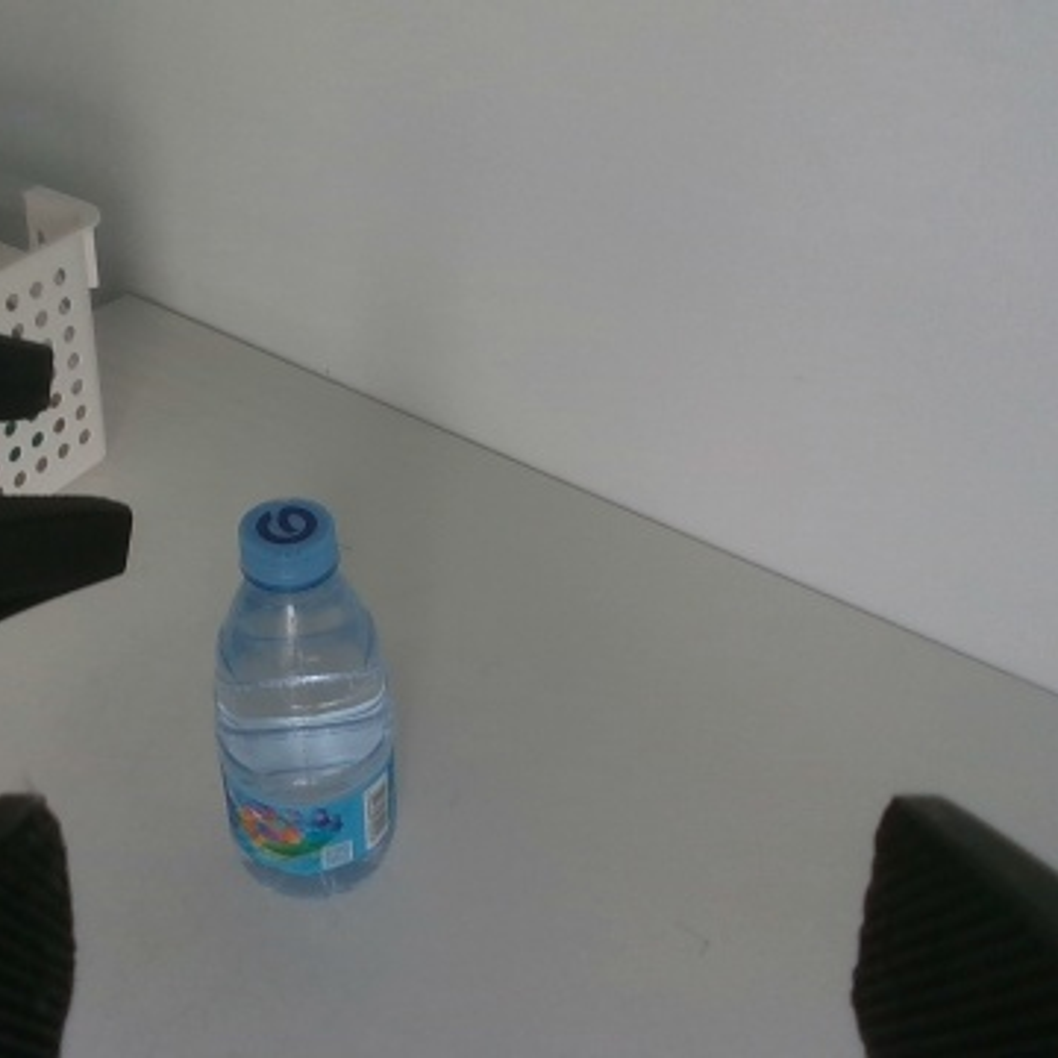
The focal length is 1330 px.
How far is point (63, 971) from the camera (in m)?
0.114
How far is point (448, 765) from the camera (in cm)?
56.5
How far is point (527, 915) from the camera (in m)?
0.507
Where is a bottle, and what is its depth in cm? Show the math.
Location: (301, 674)
Opposite edges: (216, 697), (389, 697)
Span in pixels = 389 − 216 = 173 px
Actual span ≈ 6.0 cm
Depth = focal length × actual span / span in pixels = 1330 × 6.0 / 173 = 46.1 cm
